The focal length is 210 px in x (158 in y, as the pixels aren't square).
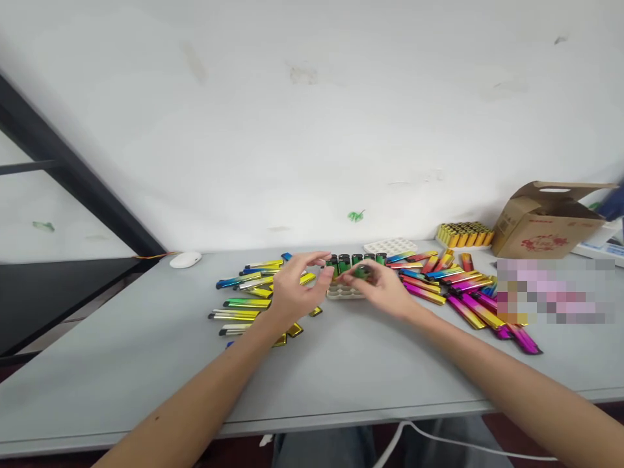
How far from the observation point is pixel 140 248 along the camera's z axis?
1.983 ft

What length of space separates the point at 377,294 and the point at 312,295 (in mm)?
84

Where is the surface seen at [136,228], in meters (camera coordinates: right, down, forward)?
(-0.389, -0.018, 0.567)

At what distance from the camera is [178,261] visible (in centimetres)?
54.6

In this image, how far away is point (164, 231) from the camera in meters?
0.626

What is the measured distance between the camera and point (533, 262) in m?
0.436

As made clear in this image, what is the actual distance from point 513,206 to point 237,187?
63.9 centimetres

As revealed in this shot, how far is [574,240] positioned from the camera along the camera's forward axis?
0.313 meters

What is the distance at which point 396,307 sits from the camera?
24.8 centimetres

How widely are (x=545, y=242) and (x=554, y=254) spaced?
5.7cm

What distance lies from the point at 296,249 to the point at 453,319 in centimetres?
38.9

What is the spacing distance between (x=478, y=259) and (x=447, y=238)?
90 millimetres

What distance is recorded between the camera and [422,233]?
0.500 m

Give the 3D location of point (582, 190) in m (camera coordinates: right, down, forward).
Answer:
(0.529, -0.115, 0.310)

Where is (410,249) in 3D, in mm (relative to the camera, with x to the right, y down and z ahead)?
(243, 49, 474)

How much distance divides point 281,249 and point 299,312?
0.306m

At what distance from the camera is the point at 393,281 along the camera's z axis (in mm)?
271

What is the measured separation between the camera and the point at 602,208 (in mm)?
387
